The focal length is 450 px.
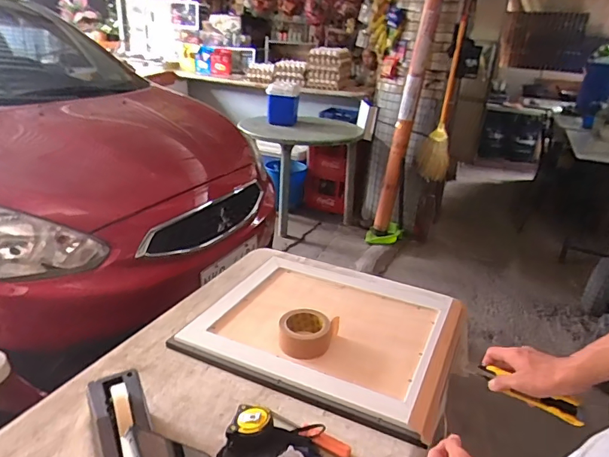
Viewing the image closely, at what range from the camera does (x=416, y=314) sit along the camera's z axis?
1.04 meters

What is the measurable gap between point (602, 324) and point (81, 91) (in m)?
2.82

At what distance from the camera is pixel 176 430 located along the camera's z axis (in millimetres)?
742

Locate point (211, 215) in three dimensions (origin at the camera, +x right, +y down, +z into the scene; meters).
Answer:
(-0.360, -0.052, 1.756)

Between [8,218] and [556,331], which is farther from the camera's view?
[556,331]

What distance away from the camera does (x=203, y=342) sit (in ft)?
3.03

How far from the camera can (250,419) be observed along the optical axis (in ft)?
2.35

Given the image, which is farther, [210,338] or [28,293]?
[28,293]

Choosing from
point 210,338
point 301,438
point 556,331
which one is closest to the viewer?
point 301,438

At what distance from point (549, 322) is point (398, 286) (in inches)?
67.35

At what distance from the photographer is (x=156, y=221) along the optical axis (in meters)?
1.56

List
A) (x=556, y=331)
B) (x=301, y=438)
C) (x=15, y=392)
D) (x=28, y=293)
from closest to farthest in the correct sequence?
(x=301, y=438) → (x=28, y=293) → (x=15, y=392) → (x=556, y=331)

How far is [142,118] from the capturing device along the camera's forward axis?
211.3 centimetres

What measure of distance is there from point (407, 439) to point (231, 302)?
1.692ft

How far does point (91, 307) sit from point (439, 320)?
1.04m

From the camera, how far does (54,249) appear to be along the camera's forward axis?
1371mm

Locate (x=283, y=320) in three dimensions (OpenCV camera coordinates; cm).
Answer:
(-4.2, 18.7, 91.9)

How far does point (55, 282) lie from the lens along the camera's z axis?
4.299 ft

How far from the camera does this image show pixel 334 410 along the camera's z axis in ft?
2.60

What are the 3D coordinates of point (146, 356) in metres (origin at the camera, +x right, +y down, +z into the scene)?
(-0.319, 0.257, 0.914)

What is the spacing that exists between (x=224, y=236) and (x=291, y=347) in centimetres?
98.5

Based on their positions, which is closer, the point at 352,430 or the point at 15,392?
the point at 352,430

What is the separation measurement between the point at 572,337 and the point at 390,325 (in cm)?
185.6
